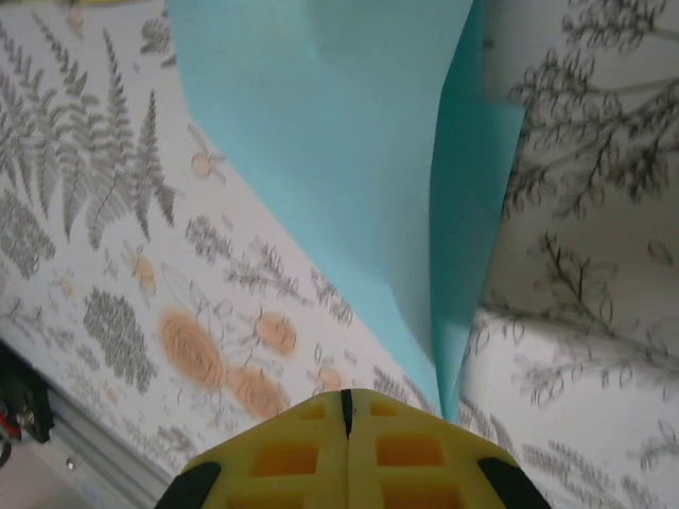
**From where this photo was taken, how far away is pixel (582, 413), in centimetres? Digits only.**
10.7

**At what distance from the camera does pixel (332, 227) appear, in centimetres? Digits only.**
12.5

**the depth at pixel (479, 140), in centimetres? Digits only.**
9.6

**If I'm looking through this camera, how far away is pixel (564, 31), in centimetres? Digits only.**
8.1

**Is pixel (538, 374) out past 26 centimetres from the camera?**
nope

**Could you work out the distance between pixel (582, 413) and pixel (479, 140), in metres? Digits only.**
0.075

